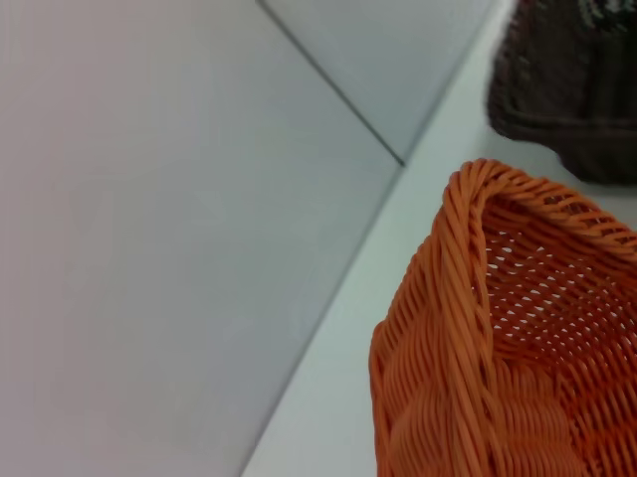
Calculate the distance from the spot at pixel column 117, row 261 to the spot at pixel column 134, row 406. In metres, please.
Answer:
0.11
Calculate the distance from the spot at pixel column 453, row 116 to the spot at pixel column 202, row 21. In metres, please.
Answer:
0.26
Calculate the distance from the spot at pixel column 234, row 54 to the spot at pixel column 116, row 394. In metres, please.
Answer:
0.24
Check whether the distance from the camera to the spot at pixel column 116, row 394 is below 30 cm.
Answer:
No.
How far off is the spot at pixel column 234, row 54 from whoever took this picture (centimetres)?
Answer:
41
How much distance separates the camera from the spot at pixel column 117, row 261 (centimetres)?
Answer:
39
